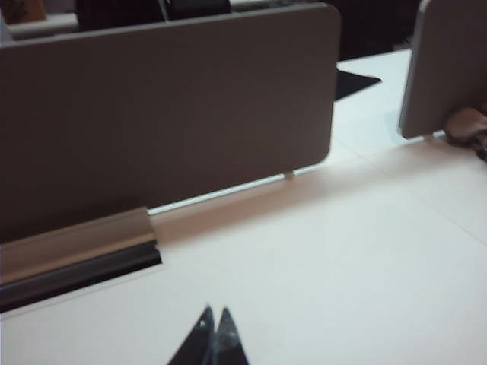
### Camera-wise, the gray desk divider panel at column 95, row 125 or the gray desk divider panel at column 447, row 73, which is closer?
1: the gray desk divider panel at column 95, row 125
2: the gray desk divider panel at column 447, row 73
1

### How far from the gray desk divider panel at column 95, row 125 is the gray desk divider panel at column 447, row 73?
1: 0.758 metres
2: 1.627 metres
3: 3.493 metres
1

